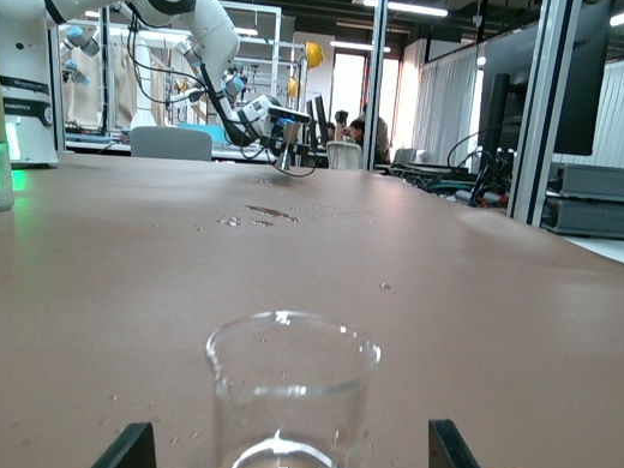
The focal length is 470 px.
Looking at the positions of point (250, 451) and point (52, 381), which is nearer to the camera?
point (250, 451)

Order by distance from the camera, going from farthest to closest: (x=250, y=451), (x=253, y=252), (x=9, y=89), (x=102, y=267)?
1. (x=9, y=89)
2. (x=253, y=252)
3. (x=102, y=267)
4. (x=250, y=451)

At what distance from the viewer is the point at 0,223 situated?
1.722ft

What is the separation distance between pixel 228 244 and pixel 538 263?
0.347 metres

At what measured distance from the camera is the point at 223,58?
1.137 metres

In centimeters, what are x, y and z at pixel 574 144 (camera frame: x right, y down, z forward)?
(59.2, -20.2, 103.8)

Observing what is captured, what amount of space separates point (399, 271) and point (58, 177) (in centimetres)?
82.9

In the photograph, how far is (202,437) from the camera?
0.184m

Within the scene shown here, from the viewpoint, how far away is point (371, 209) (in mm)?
843

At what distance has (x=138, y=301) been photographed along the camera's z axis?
1.065 ft

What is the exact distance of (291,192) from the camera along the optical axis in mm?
998

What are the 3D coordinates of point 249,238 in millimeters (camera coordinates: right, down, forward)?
(-72, 5, 541)

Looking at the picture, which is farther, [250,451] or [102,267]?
[102,267]

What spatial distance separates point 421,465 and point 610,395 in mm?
131

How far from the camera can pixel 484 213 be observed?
916mm

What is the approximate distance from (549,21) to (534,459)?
70.1cm

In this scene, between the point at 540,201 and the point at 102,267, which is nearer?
the point at 102,267

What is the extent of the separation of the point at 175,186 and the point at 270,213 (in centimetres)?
34.0

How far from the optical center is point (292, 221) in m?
0.665

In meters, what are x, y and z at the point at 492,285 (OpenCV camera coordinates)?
(0.168, 0.047, 0.424)

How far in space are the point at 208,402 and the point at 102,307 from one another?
0.138 meters

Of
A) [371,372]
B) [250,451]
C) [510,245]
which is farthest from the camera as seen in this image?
[510,245]

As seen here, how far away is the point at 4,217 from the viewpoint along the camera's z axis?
55.4 centimetres
